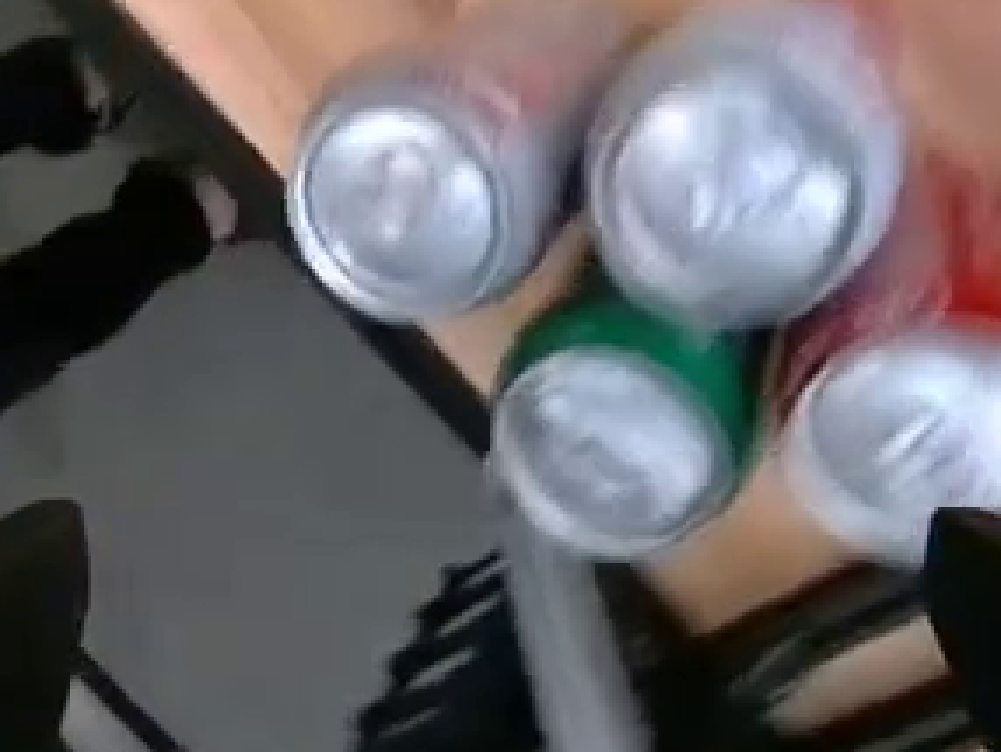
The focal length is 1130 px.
<question>Can I get the width of the green can at (628, 410) (meters)?</question>
<answer>0.060 meters</answer>
<question>How much distance lies between the green can at (628, 410) and the red can at (922, 403), point to point (meters)?</question>
<answer>0.062 meters</answer>
